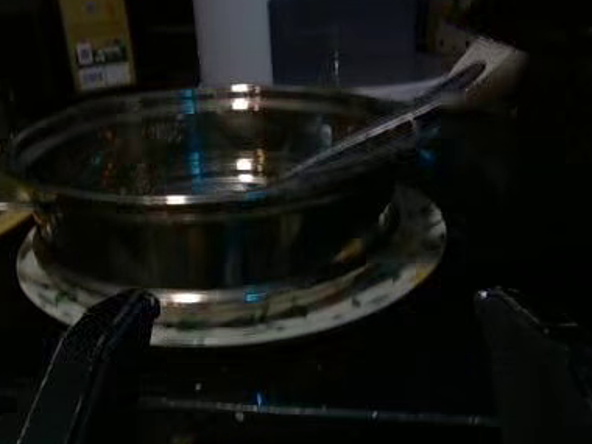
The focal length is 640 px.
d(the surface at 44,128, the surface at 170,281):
11.3 cm.
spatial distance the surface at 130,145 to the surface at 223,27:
22.3 cm.
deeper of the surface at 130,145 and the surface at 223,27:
The surface at 223,27.
